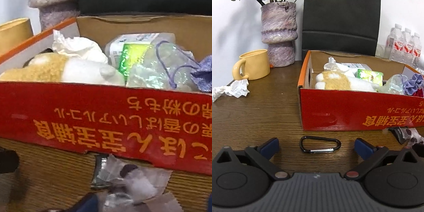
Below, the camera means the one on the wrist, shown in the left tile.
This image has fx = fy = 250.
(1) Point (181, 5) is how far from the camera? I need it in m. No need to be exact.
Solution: 0.38 meters
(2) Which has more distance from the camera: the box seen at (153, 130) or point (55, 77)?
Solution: point (55, 77)
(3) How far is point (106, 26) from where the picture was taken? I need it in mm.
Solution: 387 millimeters
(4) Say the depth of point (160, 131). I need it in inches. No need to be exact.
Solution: 6 inches
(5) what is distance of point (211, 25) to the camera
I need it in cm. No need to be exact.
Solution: 32 centimeters
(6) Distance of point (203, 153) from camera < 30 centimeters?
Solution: yes
